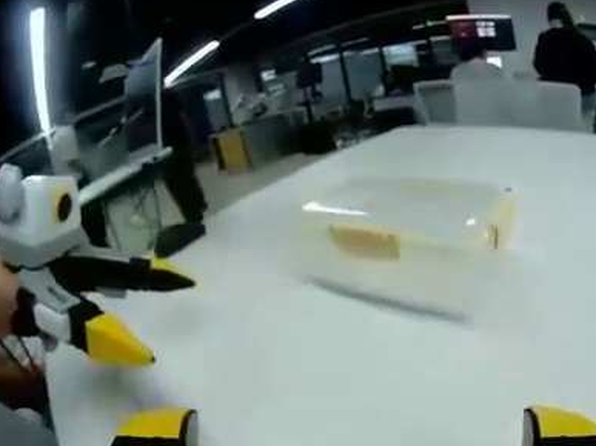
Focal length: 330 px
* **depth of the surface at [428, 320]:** 22.8 centimetres.
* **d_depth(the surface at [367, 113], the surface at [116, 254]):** 447.4 centimetres.
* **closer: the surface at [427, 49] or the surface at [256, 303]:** The surface at [256, 303].
